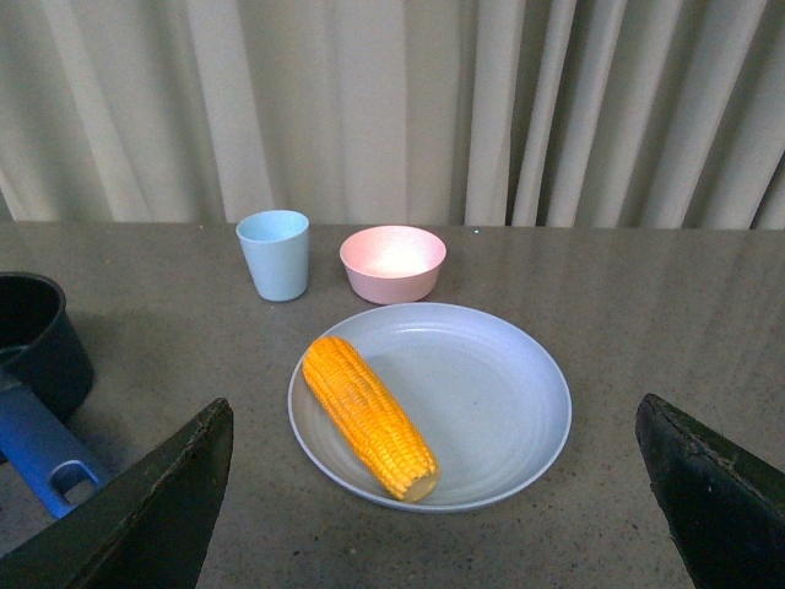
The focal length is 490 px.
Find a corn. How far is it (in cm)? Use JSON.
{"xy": [374, 423], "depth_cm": 33.9}
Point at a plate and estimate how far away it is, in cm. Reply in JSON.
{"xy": [481, 389], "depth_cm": 42.7}
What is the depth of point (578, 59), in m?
0.58
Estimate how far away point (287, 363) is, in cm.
46.4
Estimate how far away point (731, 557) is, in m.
0.08
